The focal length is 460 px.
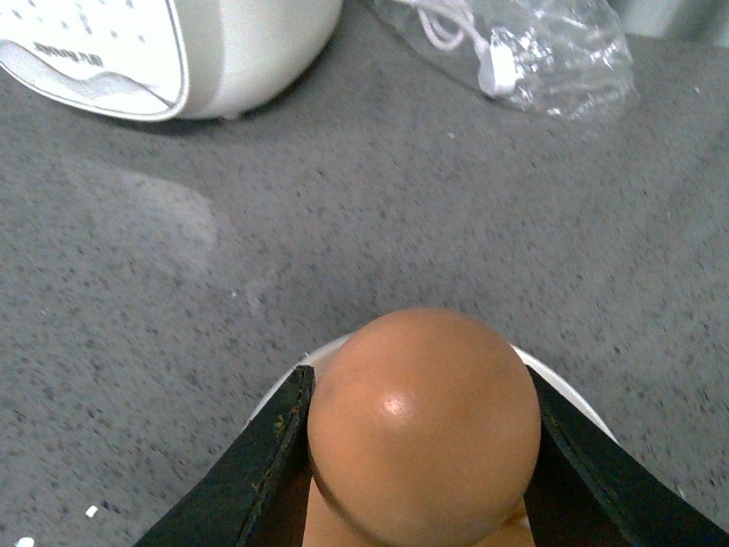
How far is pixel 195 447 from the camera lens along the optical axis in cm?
17.6

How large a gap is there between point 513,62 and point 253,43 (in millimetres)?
181

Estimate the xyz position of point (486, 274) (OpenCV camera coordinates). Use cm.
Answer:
(6.3, -0.3, 23.4)

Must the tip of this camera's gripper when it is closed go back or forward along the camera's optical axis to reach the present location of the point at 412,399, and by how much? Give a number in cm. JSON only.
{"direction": "back", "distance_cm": 2.7}

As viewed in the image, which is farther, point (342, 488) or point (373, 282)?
point (373, 282)

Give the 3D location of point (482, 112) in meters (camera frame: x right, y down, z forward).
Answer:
(0.086, -0.122, 0.331)

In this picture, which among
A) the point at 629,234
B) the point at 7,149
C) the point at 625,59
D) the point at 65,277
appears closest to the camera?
the point at 65,277

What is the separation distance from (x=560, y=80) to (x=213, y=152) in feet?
0.80

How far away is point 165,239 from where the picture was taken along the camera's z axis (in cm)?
24.5

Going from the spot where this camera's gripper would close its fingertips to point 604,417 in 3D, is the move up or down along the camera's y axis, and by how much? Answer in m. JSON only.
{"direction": "down", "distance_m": 0.035}

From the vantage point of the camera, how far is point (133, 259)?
236 millimetres

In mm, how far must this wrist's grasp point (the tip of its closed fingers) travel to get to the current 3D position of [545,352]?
129

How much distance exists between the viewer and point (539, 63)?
1.039 feet

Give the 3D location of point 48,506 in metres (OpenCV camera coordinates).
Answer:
(-0.114, 0.082, 0.162)

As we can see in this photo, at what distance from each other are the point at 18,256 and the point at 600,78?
1.237 ft

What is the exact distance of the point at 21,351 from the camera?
201 mm

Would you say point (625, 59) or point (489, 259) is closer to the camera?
point (489, 259)

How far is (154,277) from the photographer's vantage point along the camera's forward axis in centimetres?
22.9

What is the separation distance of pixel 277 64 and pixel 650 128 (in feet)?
0.87

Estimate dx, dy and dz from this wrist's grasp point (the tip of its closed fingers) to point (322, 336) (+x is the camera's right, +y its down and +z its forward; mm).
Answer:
(-27, 4, 109)

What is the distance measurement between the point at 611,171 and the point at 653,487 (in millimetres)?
274

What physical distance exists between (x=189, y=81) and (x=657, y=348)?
27.4 cm

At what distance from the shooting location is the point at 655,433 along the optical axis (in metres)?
0.18

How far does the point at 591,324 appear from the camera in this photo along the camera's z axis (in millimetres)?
216

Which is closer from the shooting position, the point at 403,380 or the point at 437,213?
the point at 403,380

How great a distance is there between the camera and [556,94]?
319 mm

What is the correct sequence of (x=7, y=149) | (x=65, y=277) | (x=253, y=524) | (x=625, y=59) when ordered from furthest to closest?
(x=625, y=59)
(x=7, y=149)
(x=65, y=277)
(x=253, y=524)
